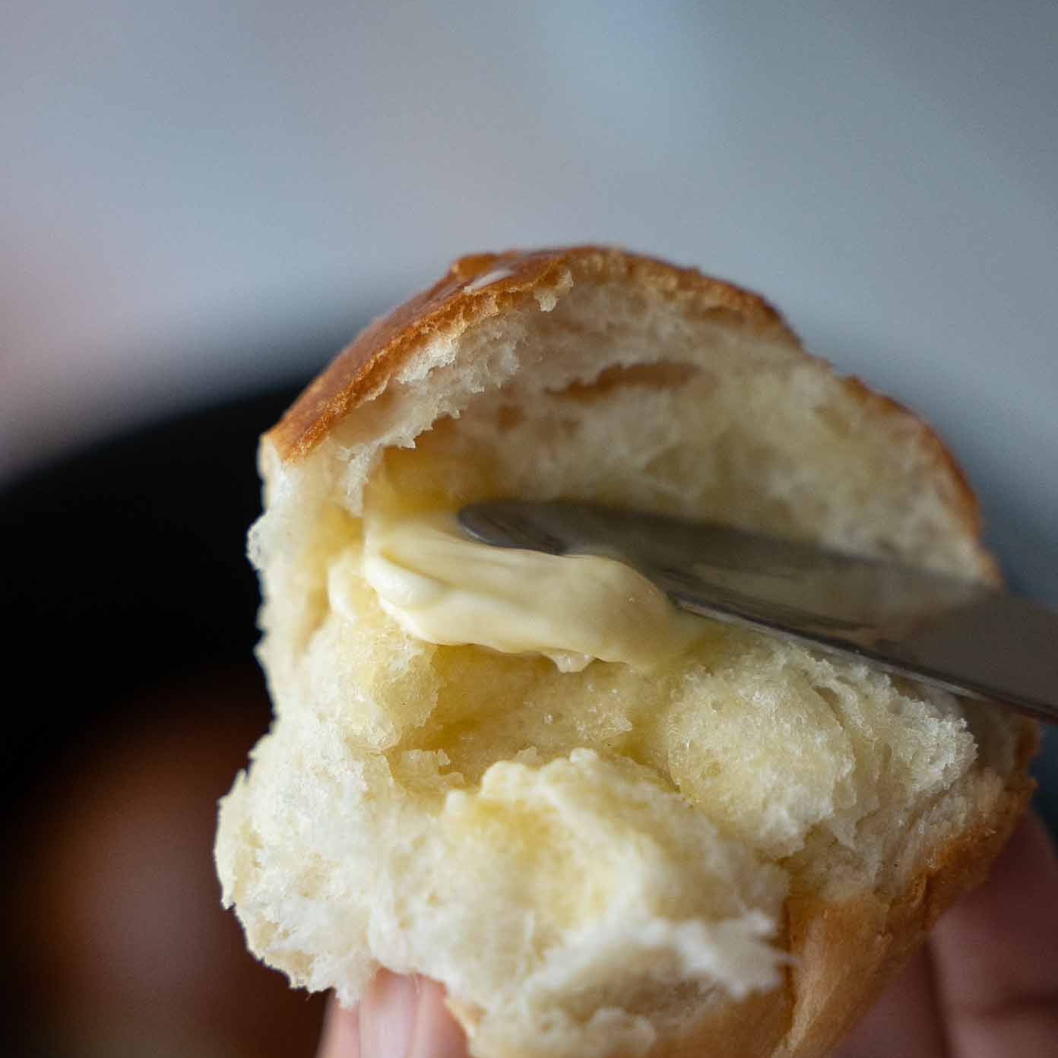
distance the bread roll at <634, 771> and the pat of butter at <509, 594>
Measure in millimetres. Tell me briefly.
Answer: Just about 20 mm.
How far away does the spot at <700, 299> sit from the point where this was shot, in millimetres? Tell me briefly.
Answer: About 175 mm.
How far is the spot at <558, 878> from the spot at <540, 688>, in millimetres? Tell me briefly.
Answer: Best guess: 25 mm.
